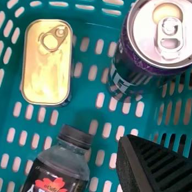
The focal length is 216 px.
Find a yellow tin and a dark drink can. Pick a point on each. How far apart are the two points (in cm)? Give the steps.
Yellow tin: pixel (49, 62), depth ~ 24.8 cm
Dark drink can: pixel (153, 44), depth ~ 14.0 cm
Offset across the image ~ 8.1 cm
Depth offset = 24.8 - 14.0 = 10.8 cm
Straight-line distance = sqrt(offset across the image**2 + depth offset**2) = sqrt(8.1**2 + 10.8**2) = 13.5 cm
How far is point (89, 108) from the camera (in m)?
0.292
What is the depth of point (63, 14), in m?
0.285
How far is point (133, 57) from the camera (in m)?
0.144
